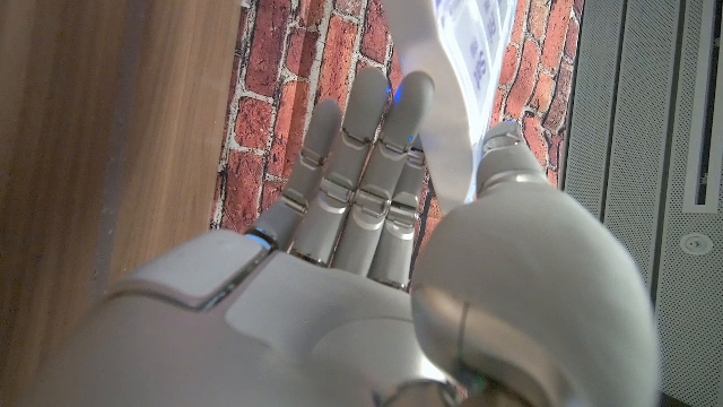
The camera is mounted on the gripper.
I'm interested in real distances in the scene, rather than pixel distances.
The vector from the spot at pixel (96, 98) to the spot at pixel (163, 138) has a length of 3.6in.
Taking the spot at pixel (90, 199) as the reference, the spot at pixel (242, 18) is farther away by 11.0in.
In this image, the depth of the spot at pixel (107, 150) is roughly 7.3in.
